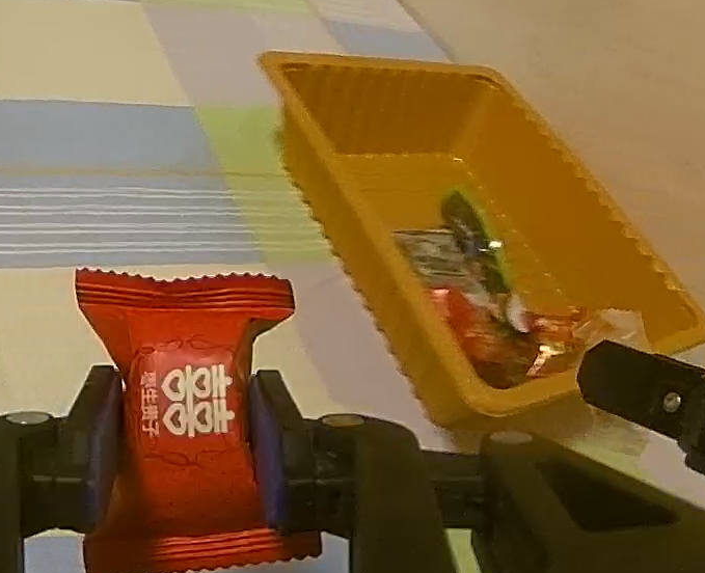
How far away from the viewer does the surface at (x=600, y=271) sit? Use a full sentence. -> The camera is separated from the surface at (x=600, y=271) by 50.0 cm.
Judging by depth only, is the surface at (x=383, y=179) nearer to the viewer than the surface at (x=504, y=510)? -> No.
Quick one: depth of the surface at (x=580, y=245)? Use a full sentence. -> The surface at (x=580, y=245) lies at roughly 51.2 cm from the camera.
